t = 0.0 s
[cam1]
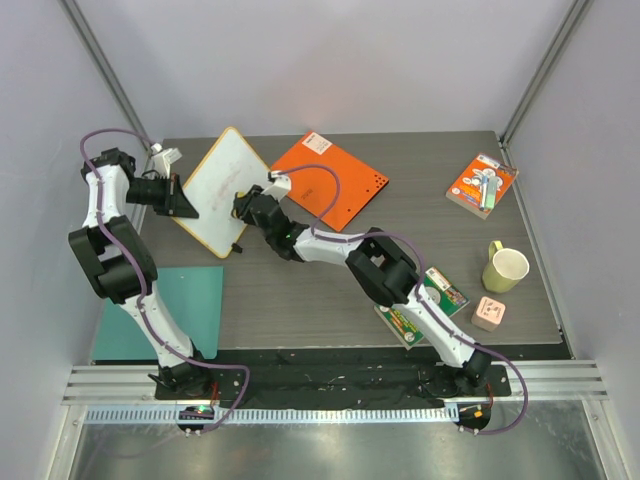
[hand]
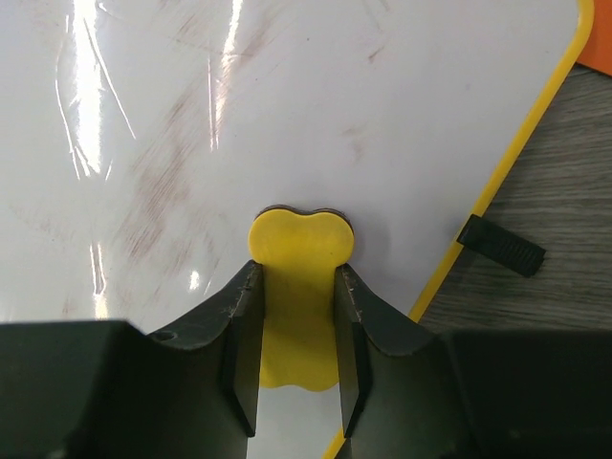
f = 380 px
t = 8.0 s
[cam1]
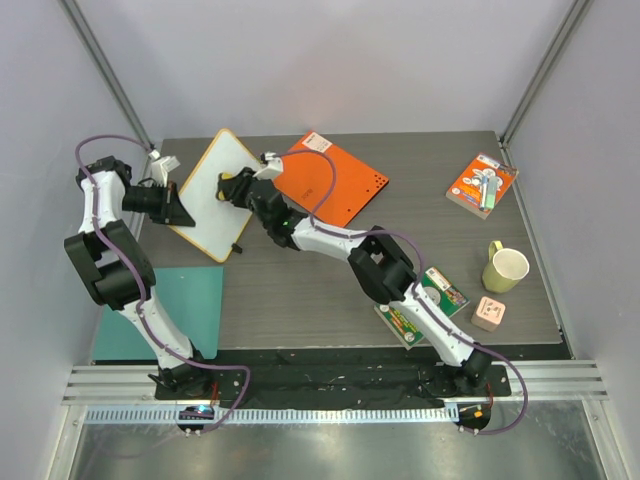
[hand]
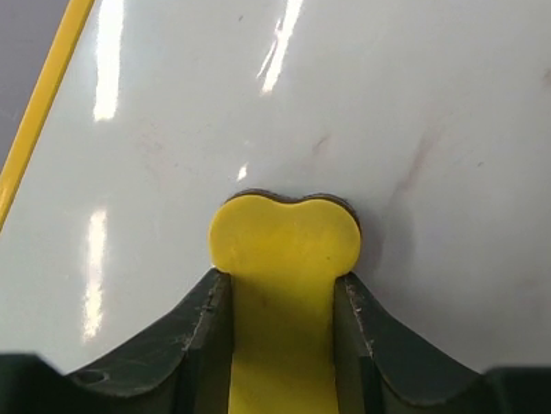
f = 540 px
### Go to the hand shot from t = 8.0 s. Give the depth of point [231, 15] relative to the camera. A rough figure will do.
approx. 149 mm

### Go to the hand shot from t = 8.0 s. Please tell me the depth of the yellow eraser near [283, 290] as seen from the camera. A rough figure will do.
approx. 131 mm

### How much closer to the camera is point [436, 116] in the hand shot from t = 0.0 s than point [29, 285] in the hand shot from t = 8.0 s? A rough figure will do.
23 mm

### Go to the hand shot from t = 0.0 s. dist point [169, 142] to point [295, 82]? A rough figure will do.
approx. 55 mm

